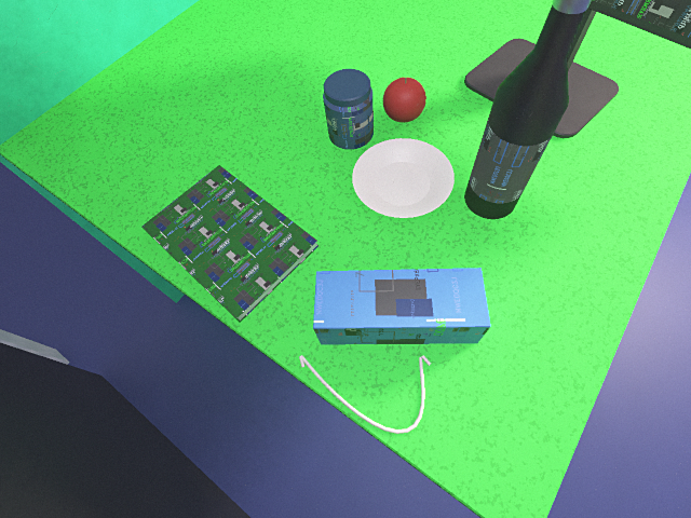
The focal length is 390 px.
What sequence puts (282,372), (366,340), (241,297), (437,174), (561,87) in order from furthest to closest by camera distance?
(282,372) → (437,174) → (241,297) → (366,340) → (561,87)

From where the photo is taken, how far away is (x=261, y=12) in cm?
87.2

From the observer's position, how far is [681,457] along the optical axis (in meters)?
1.063

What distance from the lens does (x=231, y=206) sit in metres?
0.605

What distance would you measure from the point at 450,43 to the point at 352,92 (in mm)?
330

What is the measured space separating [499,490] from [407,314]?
8.23 inches

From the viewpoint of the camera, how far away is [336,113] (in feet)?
1.948

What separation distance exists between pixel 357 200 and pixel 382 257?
108 millimetres

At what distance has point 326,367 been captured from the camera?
0.495 metres

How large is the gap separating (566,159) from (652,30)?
0.185m

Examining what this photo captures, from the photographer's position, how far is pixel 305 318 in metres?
0.527

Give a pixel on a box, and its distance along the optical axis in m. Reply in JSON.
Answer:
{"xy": [401, 307], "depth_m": 0.452}

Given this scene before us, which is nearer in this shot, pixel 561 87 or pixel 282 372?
pixel 561 87

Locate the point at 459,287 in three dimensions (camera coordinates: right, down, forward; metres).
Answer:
(0.133, 0.033, 0.458)

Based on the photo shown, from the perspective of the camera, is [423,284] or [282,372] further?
[282,372]

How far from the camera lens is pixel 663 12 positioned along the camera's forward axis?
0.499 metres

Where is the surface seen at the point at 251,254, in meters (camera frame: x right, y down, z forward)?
(-0.136, -0.007, 0.563)

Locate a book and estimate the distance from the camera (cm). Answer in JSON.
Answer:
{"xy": [231, 241], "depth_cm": 57.6}

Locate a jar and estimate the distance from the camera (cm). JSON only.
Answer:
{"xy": [349, 108], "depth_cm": 58.4}

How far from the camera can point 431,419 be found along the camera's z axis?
1.501 ft
